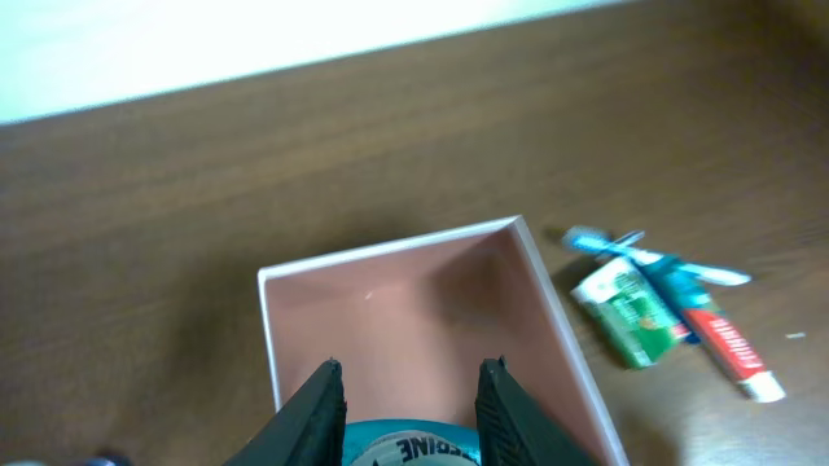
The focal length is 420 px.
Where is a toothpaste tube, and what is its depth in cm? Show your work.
Position in the image: (687, 297)
Endpoints: (701, 339), (726, 319)
Span in the image = sqrt((726 - 701)^2 + (339 - 319)^2) = 32 px
Physical span: about 3.0 cm
Depth = focal length * physical span / span in the image = 420 * 3.0 / 32 = 39.4 cm
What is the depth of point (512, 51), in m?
0.548
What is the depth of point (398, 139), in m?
0.459
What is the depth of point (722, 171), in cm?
50.1
